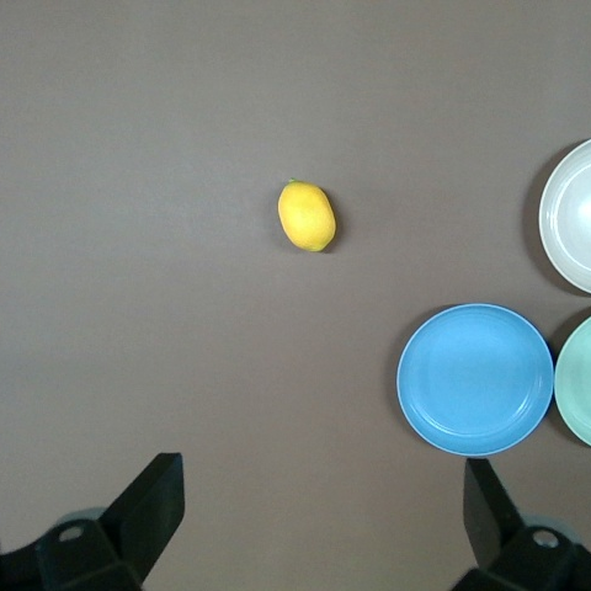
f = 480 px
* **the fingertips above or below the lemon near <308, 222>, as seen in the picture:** below
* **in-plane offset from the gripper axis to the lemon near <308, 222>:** 4.4 cm to the left, 11.8 cm up
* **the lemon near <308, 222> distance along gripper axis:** 39.8 cm
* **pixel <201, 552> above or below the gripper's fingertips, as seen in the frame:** below
